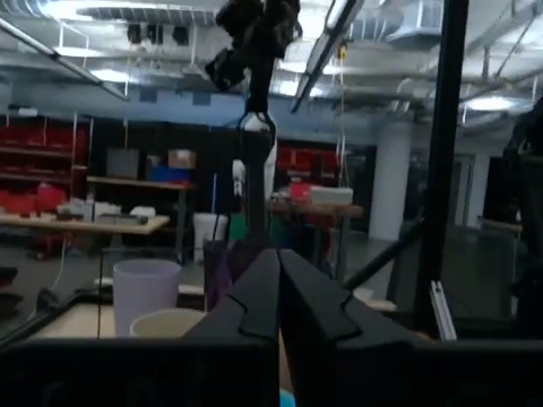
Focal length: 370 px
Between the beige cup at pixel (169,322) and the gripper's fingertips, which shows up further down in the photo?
the beige cup at pixel (169,322)
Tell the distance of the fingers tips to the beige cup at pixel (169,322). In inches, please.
11.2 in
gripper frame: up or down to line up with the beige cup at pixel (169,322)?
down
